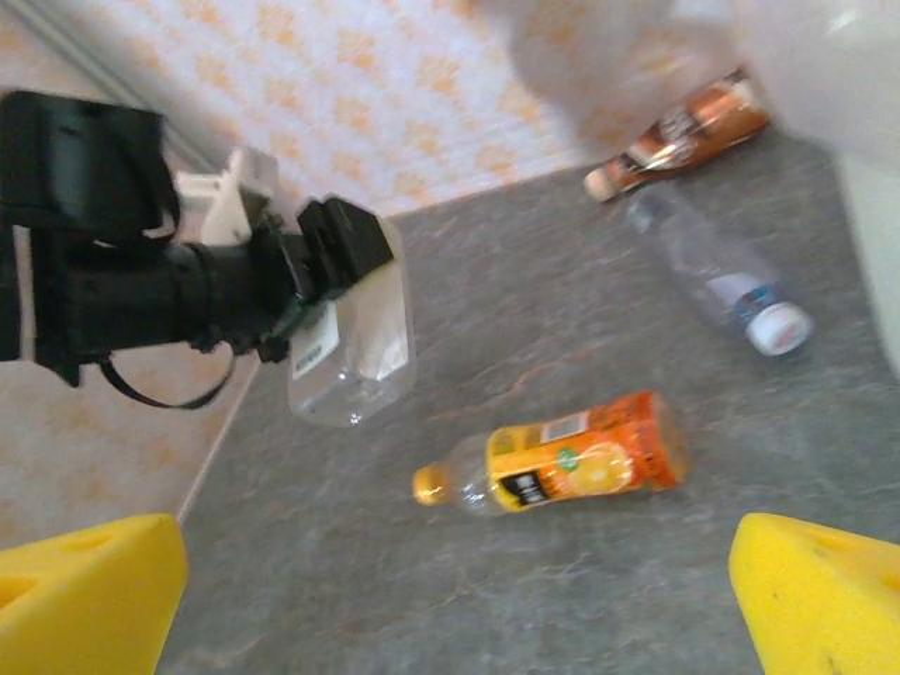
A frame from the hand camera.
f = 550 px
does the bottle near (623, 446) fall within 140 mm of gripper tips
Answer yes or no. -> No
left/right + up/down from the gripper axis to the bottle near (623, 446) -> 105 mm right, then 143 mm down
